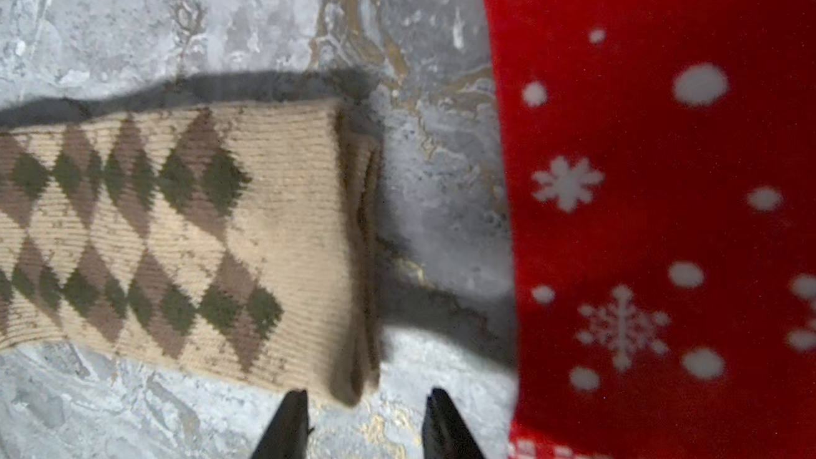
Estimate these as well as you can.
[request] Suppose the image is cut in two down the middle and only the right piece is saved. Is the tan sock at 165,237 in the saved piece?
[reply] no
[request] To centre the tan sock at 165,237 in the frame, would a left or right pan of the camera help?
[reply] left
